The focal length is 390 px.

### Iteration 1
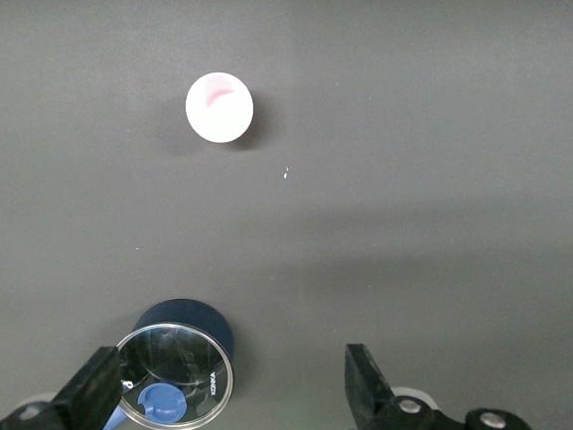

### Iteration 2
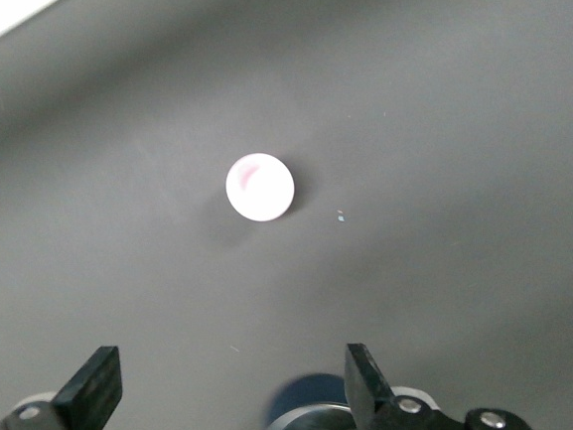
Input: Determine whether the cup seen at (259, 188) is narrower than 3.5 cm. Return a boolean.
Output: false
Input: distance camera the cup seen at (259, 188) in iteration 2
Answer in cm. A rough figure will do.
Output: approx. 49 cm
